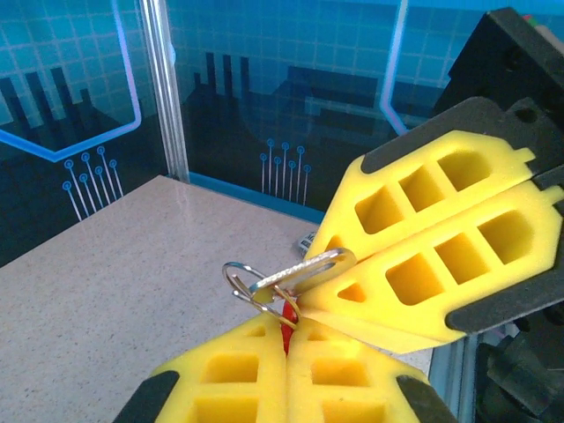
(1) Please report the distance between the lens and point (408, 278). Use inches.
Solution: 3.4 inches or so.
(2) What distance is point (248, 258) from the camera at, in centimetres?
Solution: That's 63.7 centimetres.
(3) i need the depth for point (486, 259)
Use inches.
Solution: Depth: 3.0 inches.
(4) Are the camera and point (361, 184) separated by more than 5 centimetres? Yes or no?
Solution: Yes
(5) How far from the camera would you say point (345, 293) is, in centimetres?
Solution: Maybe 8.5 centimetres.
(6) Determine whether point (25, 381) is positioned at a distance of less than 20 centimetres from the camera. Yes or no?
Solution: No
